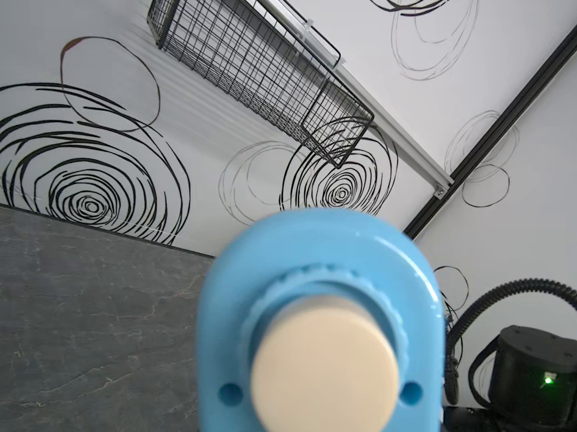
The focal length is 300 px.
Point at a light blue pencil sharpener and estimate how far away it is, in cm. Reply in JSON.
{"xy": [321, 320], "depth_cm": 5.8}
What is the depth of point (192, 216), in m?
0.613
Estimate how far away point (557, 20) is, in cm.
70.5
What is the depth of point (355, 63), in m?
0.558
